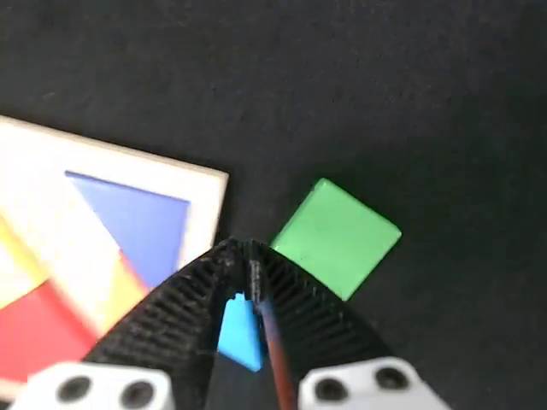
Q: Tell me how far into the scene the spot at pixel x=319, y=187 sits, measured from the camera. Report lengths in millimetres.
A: That's 135 millimetres.
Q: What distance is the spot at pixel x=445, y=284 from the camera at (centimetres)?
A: The spot at pixel x=445, y=284 sits about 15.7 centimetres away.
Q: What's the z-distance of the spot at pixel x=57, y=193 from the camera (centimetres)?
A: Close to 14.8 centimetres.
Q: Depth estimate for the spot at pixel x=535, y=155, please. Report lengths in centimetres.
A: Around 14.0 centimetres.
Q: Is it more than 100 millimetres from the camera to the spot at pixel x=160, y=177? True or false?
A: True.
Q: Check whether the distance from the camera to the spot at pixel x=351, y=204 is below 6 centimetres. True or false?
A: False.
